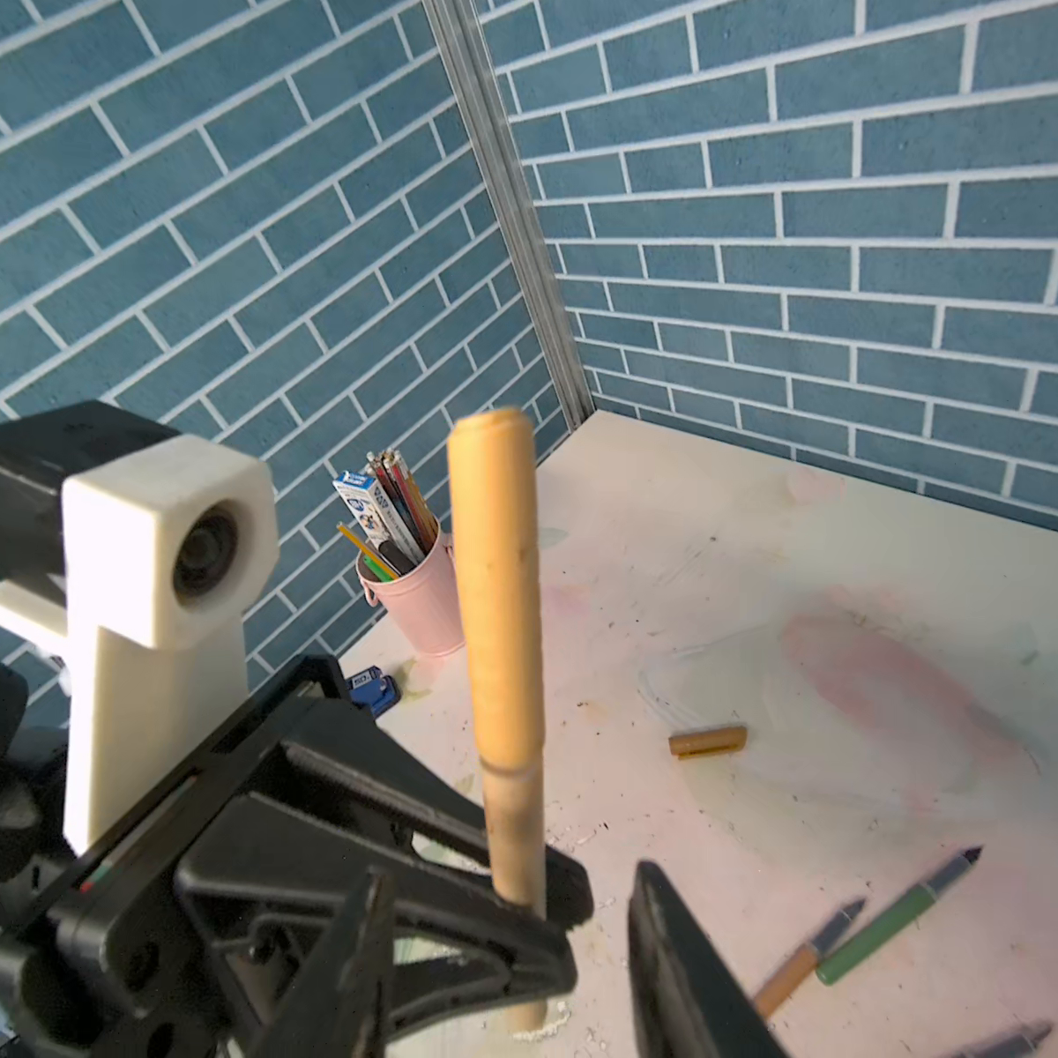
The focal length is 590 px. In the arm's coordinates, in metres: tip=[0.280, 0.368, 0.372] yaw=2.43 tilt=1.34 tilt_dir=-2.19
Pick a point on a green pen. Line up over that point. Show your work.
Green pen: pixel (888, 923)
Spot straight below the gripper: (570, 972)
Error right in the picture: about 0.114 m
Error up in the picture: about 0.093 m
Picture right, in the arm's axes = (cos(yaw), sin(yaw)) = (cos(2.43), sin(2.43)) = (-0.757, 0.653)
Picture up, in the arm's axes = (-sin(yaw), cos(yaw)) = (-0.653, -0.757)
Move = error right * picture right + error up * picture up = 0.114 * (-0.757, 0.653) + 0.093 * (-0.653, -0.757) = (-0.147, 0.004) m
Target = tip + move = (0.280, 0.368) + (-0.147, 0.004) = (0.133, 0.372) m
Distance to move = sqrt((-0.147)^2 + 0.004^2) = 0.147 m
Lined up before moving (within 0.02 m)? 0.147 >= 0.02, so no
